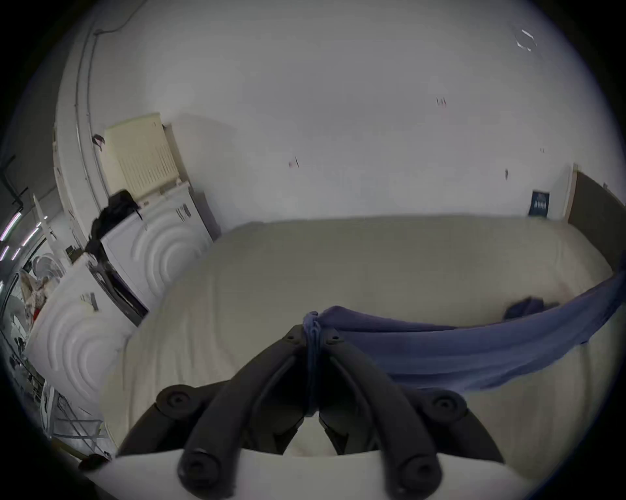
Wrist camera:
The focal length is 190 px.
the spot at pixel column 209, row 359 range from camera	33cm
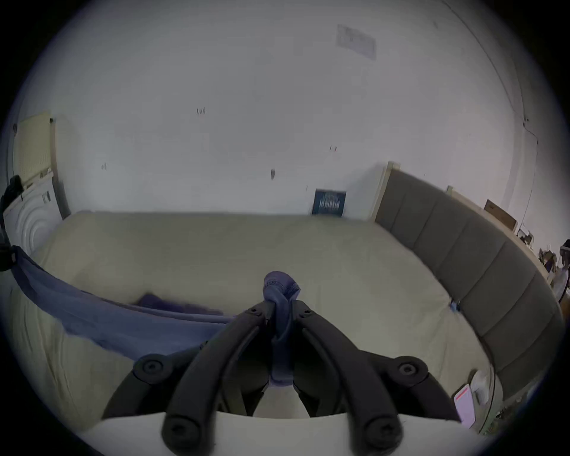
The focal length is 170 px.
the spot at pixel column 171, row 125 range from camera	53cm
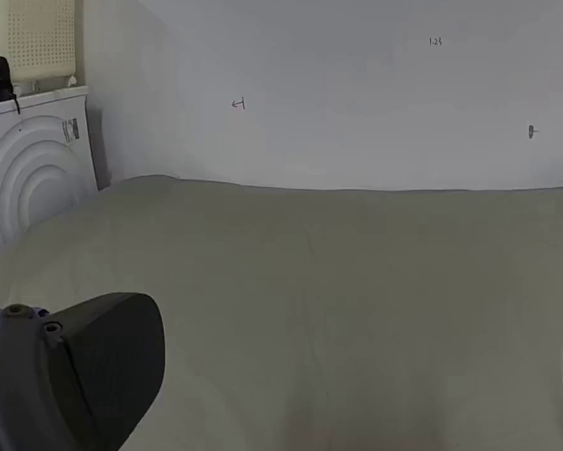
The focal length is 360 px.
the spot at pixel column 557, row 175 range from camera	95cm
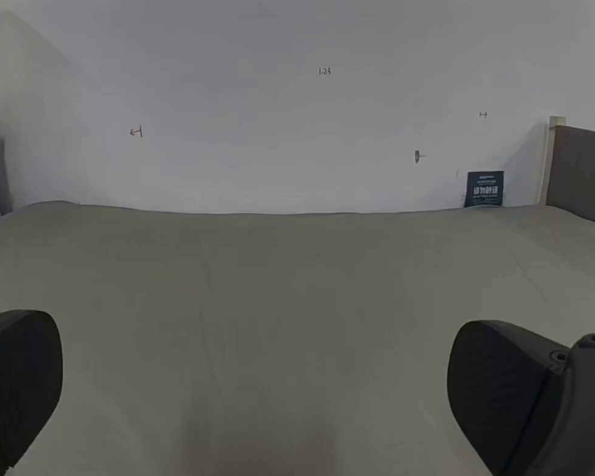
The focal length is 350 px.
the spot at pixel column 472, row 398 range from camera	8cm
